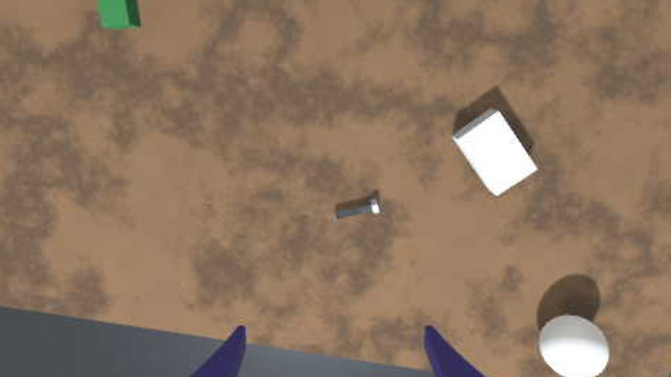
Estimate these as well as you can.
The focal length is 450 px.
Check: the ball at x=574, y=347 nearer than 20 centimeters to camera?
no
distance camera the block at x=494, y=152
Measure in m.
Somewhere near 0.390 meters.
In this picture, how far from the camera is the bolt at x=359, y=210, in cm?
Looks like 41.6 centimeters.
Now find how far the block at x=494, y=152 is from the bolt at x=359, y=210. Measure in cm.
Somewhere around 12.9 centimeters.
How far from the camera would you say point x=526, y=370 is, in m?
I'd estimate 0.471 meters.
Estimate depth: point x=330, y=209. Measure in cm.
Maybe 42.4 centimeters.
